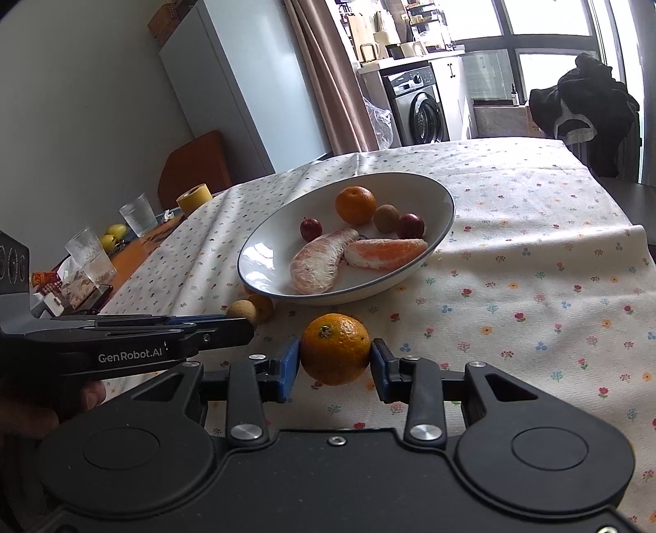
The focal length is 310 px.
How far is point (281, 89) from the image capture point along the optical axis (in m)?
1.05

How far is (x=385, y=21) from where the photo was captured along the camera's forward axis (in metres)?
1.95

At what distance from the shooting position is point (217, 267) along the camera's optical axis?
0.37m

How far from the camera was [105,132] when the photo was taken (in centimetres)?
98.8

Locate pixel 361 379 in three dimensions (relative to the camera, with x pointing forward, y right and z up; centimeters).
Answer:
(18.4, 1.6, -6.9)

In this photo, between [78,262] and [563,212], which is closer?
[563,212]

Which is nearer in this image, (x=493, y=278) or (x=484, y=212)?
(x=493, y=278)

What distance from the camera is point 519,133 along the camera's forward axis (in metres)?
2.09

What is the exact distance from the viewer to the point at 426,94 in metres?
1.70

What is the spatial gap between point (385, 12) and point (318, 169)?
262.0 cm

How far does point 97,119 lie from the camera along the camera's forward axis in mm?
937

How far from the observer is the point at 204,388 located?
0.08 metres

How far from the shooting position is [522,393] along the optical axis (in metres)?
0.07

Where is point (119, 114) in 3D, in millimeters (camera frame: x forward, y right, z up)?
(1011, -1004, 724)

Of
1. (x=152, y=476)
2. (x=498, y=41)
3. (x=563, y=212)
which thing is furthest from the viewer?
(x=498, y=41)

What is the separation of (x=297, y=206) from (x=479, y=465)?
0.34 m

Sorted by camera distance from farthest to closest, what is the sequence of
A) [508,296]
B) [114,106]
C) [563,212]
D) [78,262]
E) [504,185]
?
[114,106] > [78,262] > [504,185] > [563,212] > [508,296]

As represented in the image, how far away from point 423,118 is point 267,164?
1.16 metres

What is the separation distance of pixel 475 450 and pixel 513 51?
291.4 cm

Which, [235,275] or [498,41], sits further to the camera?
[498,41]

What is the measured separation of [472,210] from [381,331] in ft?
0.57

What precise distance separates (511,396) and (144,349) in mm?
142

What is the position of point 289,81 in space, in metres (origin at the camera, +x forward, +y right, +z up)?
(1.068, -0.192, 0.771)
